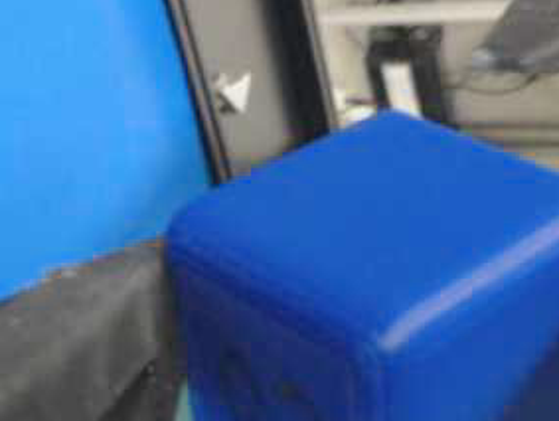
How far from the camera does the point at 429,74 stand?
2617 mm

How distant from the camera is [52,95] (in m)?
0.610

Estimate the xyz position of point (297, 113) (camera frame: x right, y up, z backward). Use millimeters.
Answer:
(12, 65, -868)

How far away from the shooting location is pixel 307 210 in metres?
0.146

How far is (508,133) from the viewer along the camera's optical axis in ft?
9.205

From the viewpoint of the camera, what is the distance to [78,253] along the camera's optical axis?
0.638 metres

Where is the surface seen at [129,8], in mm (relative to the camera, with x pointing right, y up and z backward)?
(-76, 102, -661)

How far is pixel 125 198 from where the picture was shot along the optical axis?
67.2 centimetres

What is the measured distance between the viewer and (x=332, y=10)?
7.406 feet

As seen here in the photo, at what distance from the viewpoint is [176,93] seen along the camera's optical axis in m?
0.709

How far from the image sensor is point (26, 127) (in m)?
0.596

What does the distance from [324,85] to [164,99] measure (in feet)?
0.644

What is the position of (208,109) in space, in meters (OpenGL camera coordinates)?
(-0.040, 0.057, -0.730)

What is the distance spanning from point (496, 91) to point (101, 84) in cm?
217.5
